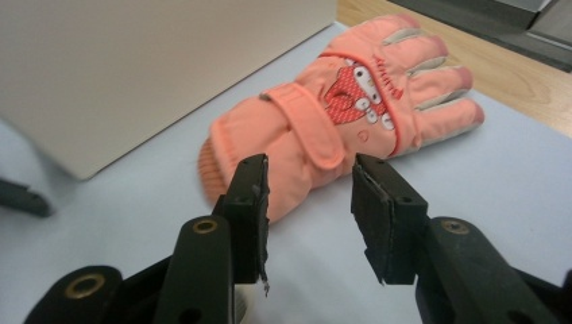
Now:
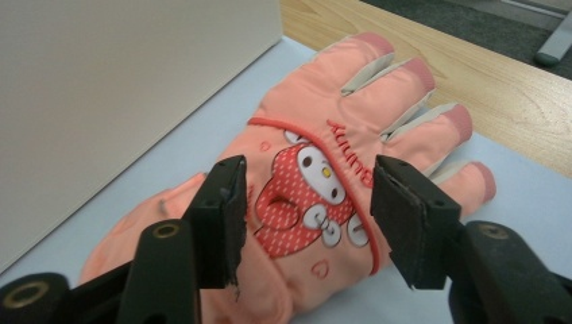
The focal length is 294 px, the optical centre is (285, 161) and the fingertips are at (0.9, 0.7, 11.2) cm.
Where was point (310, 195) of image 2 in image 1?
[360, 92]
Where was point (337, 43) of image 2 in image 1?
[381, 17]
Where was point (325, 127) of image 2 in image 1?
[371, 58]
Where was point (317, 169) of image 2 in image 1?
[365, 79]
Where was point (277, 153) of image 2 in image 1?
[340, 67]
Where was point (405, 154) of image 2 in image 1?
[421, 86]
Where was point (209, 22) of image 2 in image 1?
out of view
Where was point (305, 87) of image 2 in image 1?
[359, 36]
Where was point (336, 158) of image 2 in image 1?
[377, 77]
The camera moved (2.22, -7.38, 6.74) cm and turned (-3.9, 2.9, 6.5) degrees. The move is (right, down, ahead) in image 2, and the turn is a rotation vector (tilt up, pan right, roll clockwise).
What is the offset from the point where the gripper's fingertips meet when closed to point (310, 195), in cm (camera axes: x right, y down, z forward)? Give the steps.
In image 1: (360, 92)
Lens distortion: small
Without the rotation = (360, 92) rotated by (3.9, -2.9, -6.5) degrees = (336, 64)
Disparity in y = 64 - 195 = -131 px
Pixels from centre = 64 - 161 = -97 px
Depth = (focal length * move down - pixels from centre * move ahead) / disparity = (294 * (-7.38) - (-97) * 6.74) / (-131) = (-2169.72 - (-653.78)) / (-131) = -1515.94 / (-131) = 11.6 cm
Right of the camera = (x - centre x) * depth / focal length = (310 - 285) * 11.6 / 294 = 1.0 cm
Down from the camera = (y - centre y) * depth / focal length = (195 - 161) * 11.6 / 294 = 1.3 cm
Offset = (right, down, depth) - fingertips = (1.0, 1.3, 11.6) - (0.9, 0.7, 11.2) = (0.1, 0.6, 0.4) cm
Between the fingers? yes
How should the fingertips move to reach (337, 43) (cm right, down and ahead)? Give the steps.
In image 1: (381, 17)
Lens distortion: small
Without the rotation = (381, 17) rotated by (3.9, -2.9, -6.5) degrees = (350, -16)
Disparity in y = -16 - 43 = -59 px
Pixels from centre = -16 - 161 = -177 px
Depth = (focal length * move down - pixels from centre * move ahead) / disparity = (294 * (-7.38) - (-177) * 6.74) / (-59) = (-2169.72 - (-1192.98)) / (-59) = -976.74 / (-59) = 16.6 cm
Right of the camera = (x - centre x) * depth / focal length = (337 - 285) * 16.6 / 294 = 2.9 cm
Down from the camera = (y - centre y) * depth / focal length = (43 - 161) * 16.6 / 294 = -6.7 cm
Offset = (right, down, depth) - fingertips = (2.9, -6.7, 16.6) - (0.9, 0.7, 11.2) = (2.0, -7.4, 5.4) cm
Between the fingers? no
